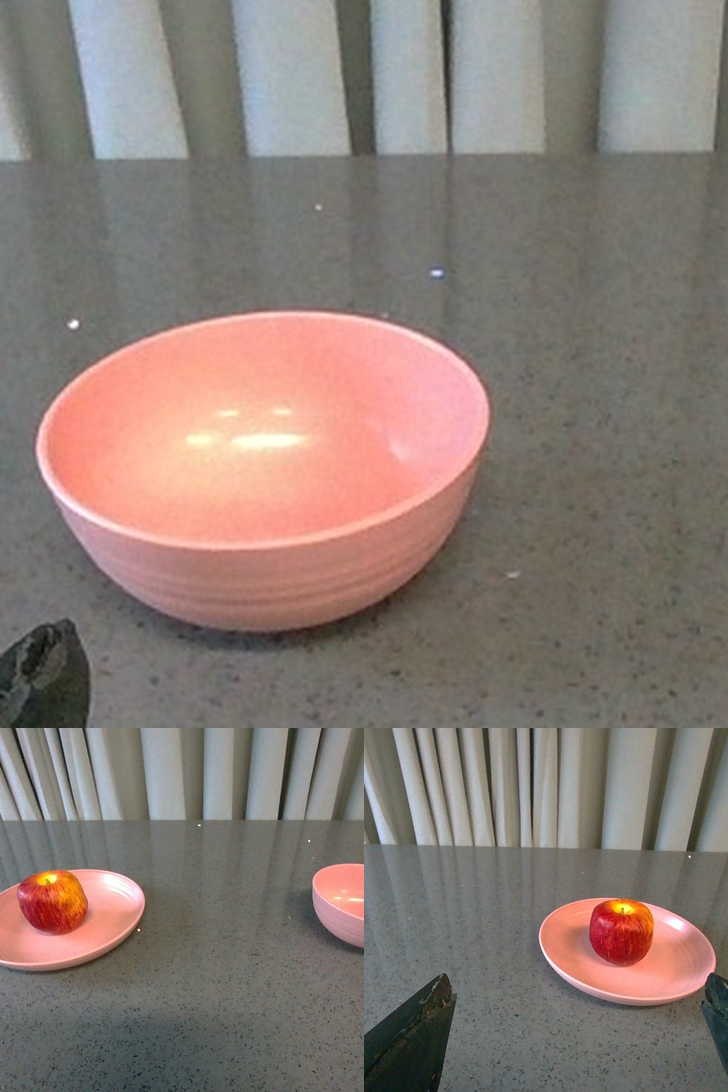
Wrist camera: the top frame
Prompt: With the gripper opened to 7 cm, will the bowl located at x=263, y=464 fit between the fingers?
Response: no

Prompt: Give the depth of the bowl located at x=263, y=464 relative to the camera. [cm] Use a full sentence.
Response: Seen from the camera, the bowl located at x=263, y=464 lies at a depth of 38.9 cm.

